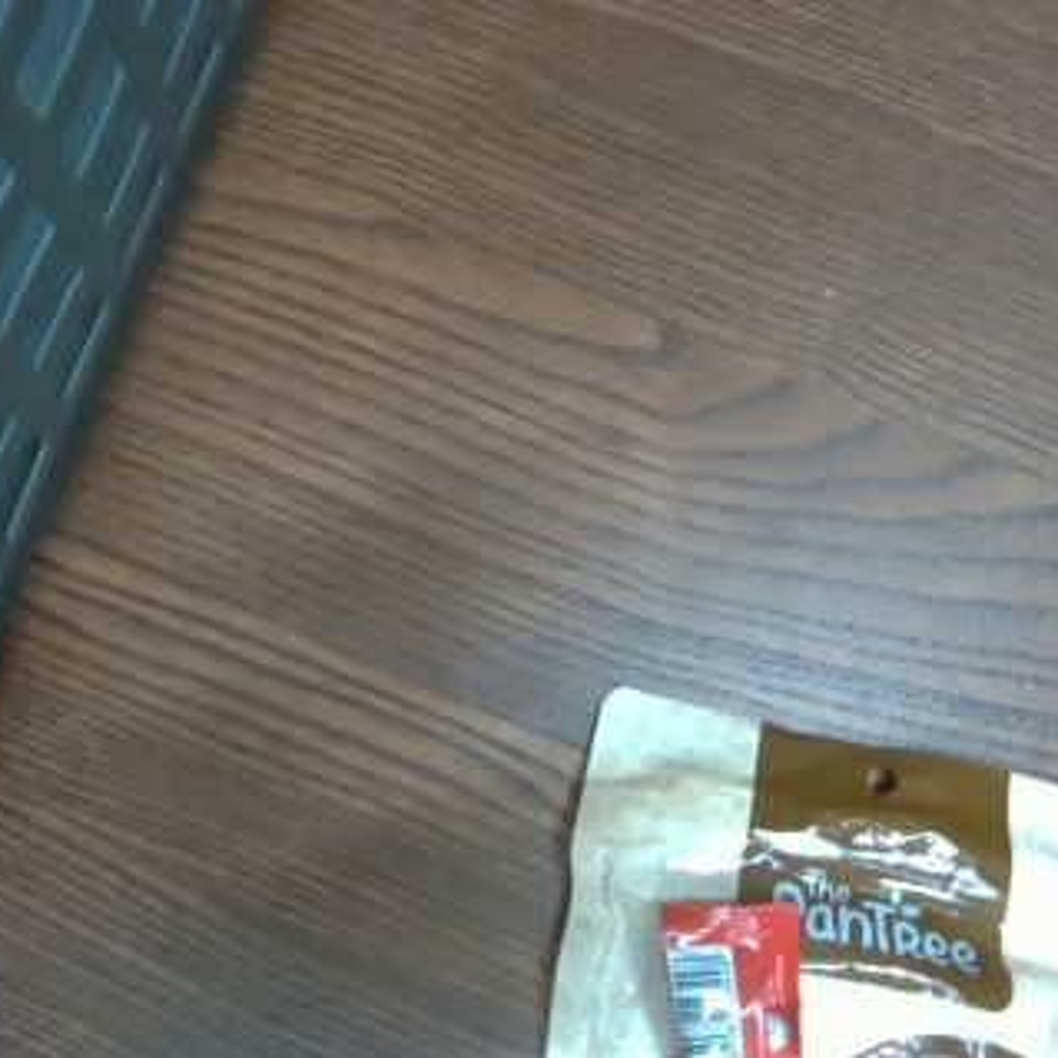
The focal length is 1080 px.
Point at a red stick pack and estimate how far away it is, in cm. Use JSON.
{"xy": [727, 940], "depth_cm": 26.1}
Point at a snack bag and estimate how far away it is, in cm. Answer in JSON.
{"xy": [966, 877], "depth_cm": 27.7}
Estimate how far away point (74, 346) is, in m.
0.264
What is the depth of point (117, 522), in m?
0.298
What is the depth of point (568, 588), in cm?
30.0
